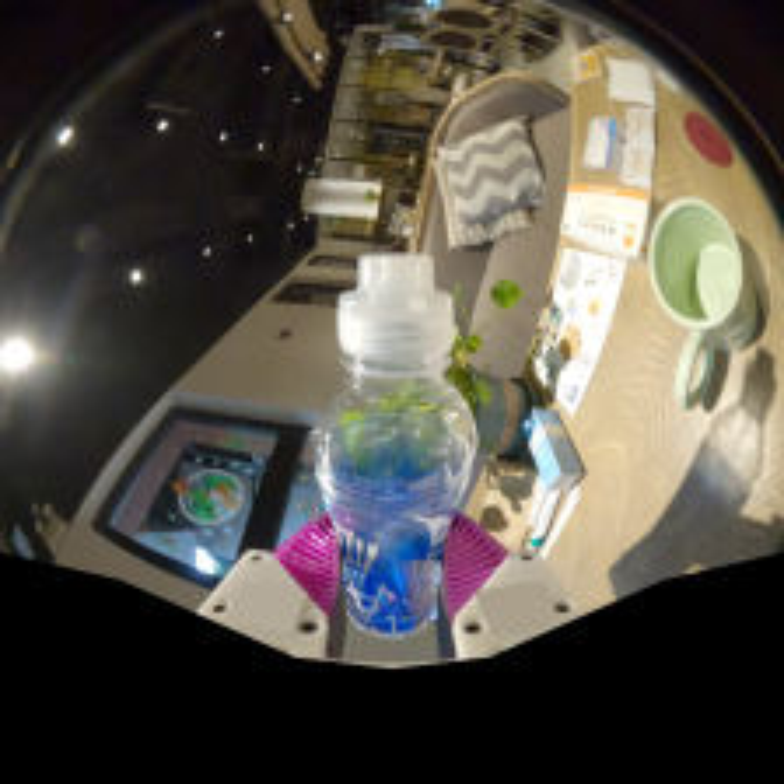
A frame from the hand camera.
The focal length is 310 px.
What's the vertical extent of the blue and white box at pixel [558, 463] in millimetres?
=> ~41 mm
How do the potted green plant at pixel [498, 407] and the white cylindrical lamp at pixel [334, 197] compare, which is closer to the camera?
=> the potted green plant
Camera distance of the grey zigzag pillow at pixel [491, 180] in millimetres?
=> ~848 mm
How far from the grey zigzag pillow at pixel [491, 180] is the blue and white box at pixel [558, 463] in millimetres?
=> ~995 mm
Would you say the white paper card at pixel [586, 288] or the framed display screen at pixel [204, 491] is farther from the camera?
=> the framed display screen
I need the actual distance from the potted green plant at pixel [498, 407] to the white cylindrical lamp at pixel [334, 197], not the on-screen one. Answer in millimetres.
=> ~5163 mm
